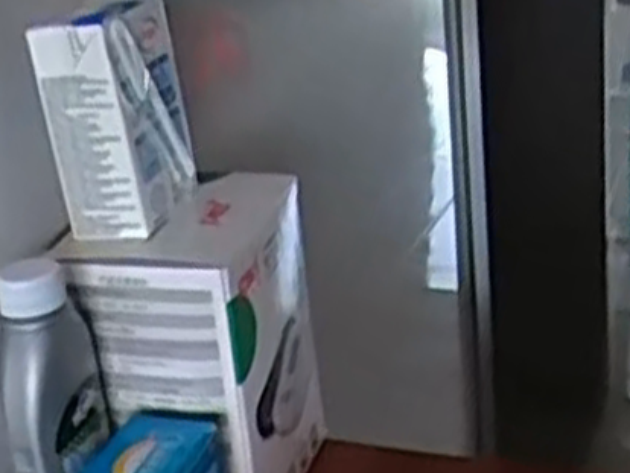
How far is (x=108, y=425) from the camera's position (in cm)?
57.5

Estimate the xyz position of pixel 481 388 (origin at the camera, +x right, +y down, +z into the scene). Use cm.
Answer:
(18.2, 16.6, 133.7)

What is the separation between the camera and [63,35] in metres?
0.53

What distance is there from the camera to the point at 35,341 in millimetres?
525

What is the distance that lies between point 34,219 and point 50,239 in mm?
13

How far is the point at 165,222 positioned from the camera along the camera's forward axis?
57.5cm

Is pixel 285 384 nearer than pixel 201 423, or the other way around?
pixel 201 423

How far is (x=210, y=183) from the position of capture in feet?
2.03

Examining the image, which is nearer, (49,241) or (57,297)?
(57,297)

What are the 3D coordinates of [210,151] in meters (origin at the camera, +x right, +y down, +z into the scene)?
(-0.181, -0.148, 2.070)

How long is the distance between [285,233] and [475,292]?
0.68 m

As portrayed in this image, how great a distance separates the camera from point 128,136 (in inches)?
21.57

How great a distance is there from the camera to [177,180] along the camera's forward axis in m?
0.59

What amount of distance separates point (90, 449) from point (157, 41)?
19.4cm

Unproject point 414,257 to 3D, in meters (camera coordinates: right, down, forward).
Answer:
(0.167, 0.035, 2.032)

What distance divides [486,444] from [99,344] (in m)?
0.85

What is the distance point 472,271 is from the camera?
51.92 inches

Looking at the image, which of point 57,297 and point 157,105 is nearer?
point 57,297

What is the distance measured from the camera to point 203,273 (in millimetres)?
543

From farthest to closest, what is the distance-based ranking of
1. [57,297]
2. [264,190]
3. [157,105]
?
[264,190], [157,105], [57,297]

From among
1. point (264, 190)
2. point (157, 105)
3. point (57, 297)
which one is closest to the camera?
point (57, 297)

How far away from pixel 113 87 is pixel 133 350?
125 mm

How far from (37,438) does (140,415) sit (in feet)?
0.19
